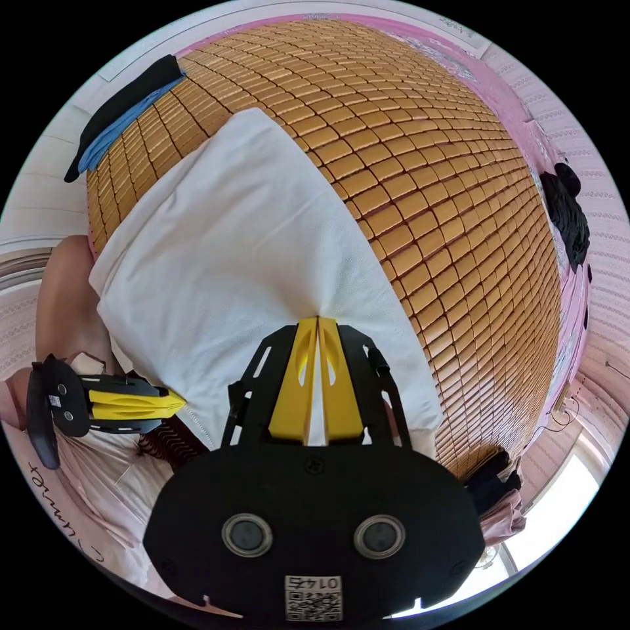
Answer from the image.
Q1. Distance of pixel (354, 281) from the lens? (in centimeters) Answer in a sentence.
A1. Pixel (354, 281) has a depth from the camera of 14.2 cm.

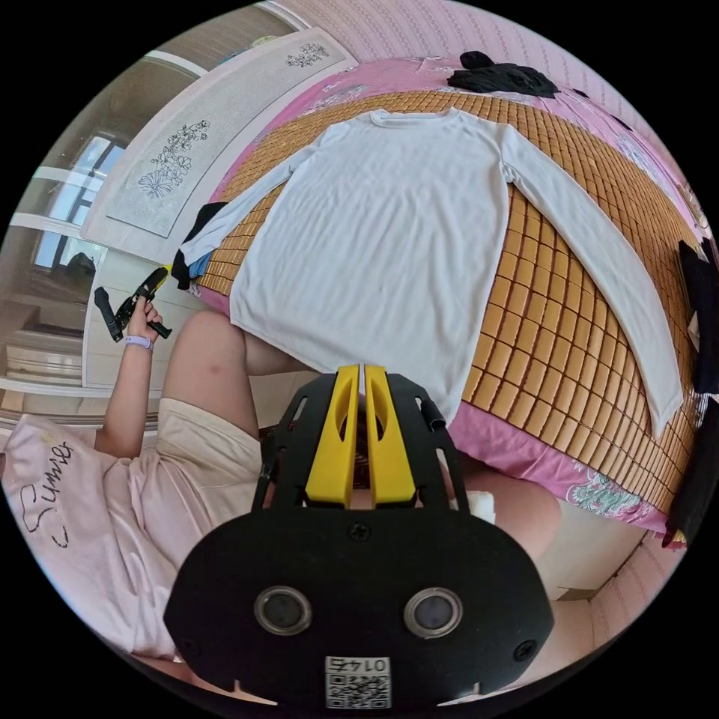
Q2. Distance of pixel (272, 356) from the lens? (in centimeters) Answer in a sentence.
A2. Pixel (272, 356) has a depth from the camera of 46.4 cm.

